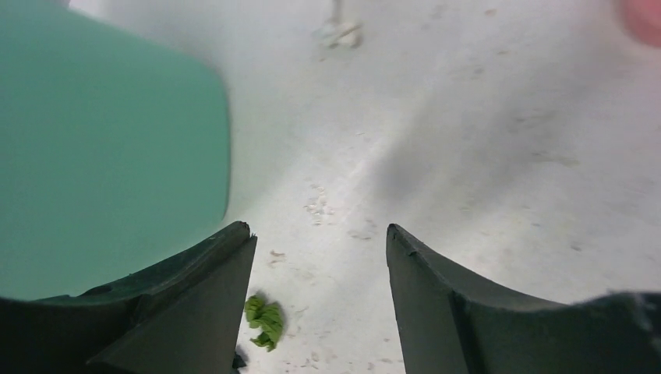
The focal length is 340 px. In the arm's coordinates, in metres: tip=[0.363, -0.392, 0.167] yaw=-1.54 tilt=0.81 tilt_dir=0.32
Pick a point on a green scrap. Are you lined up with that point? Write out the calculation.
Green scrap: pixel (266, 321)
Going straight down, the gripper lands at: (374, 191)
Error right in the picture ≈ -0.098 m
Error up in the picture ≈ -0.126 m
Picture right, in the arm's axes = (cos(yaw), sin(yaw)) = (cos(-1.54), sin(-1.54)) = (0.031, -1.000)
Picture up, in the arm's axes = (-sin(yaw), cos(yaw)) = (1.000, 0.031)
Move = error right * picture right + error up * picture up = -0.098 * (0.031, -1.000) + (-0.126) * (1.000, 0.031) = (-0.129, 0.094) m
Goal = tip + move = (0.363, -0.392) + (-0.129, 0.094) = (0.234, -0.298) m
Length of the move = sqrt((-0.129)^2 + 0.094^2) = 0.160 m
Lined up (within 0.02 m)? 0.160 >= 0.02, so no
